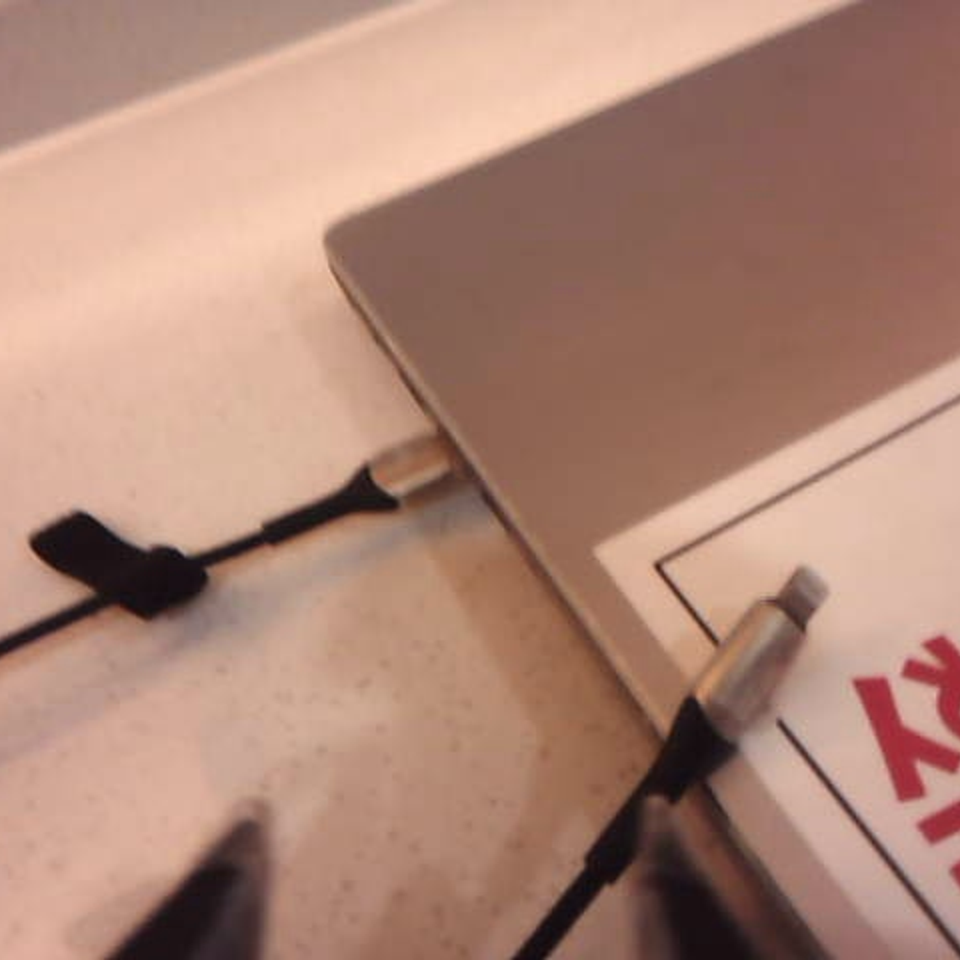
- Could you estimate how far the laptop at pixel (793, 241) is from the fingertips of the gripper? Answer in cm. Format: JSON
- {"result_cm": 15.6}
